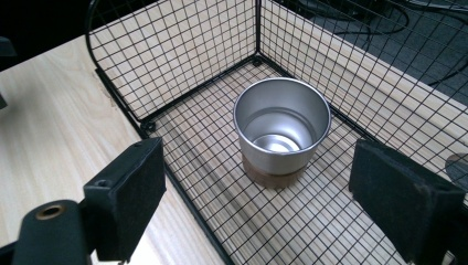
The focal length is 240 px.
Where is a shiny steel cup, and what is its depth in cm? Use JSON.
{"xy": [282, 109], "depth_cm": 24.5}
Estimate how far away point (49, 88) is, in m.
0.363
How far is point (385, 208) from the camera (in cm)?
7.4
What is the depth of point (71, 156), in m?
0.295
